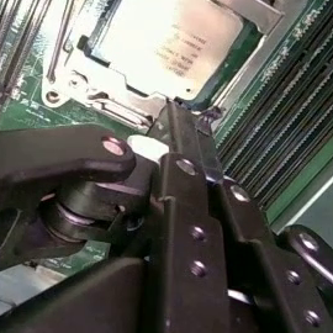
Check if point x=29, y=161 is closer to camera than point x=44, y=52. yes
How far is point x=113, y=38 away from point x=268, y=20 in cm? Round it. approximately 6cm
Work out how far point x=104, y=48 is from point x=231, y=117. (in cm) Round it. approximately 6cm
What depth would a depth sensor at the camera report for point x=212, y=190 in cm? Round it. approximately 13cm
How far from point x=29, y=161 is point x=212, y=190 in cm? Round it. approximately 5cm
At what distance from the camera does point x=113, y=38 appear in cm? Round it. approximately 18cm
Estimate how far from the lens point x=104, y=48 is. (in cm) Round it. approximately 18cm
